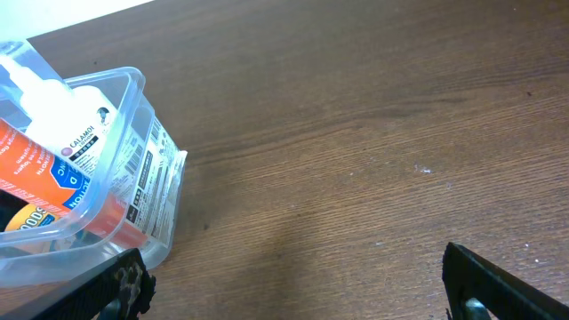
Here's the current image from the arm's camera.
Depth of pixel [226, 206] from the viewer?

Roughly 0.247 m.

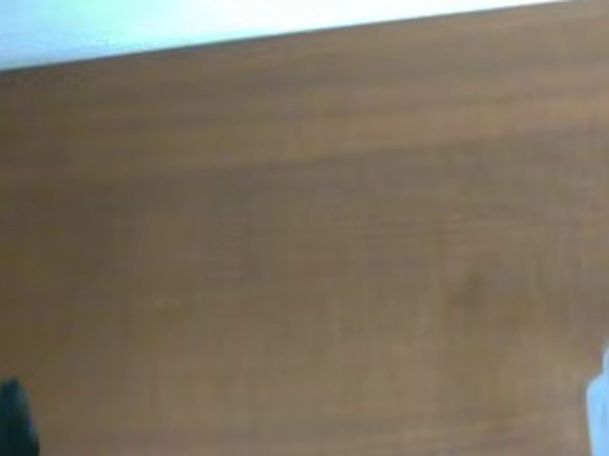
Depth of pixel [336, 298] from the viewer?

Roughly 0.518 m.

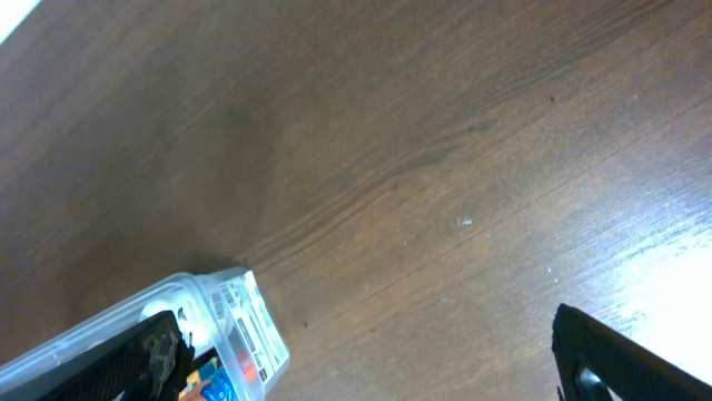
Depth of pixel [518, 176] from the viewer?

Roughly 0.307 m.

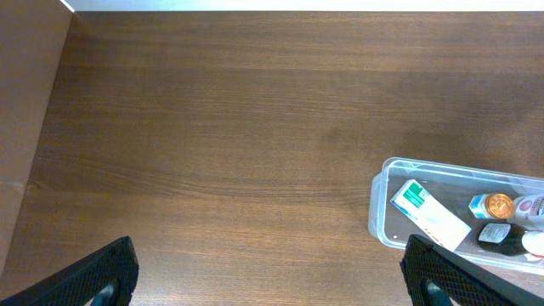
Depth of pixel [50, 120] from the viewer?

Roughly 0.589 m.

